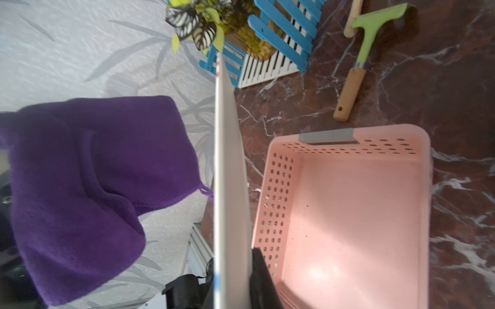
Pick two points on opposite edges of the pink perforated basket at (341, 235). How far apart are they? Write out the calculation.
Physical size: about 21.8 cm
Edges: (256, 216), (429, 216)
Size in the image = 429 - 256 = 173 px
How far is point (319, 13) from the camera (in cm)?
39.4
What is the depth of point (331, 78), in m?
0.343
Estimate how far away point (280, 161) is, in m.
0.339
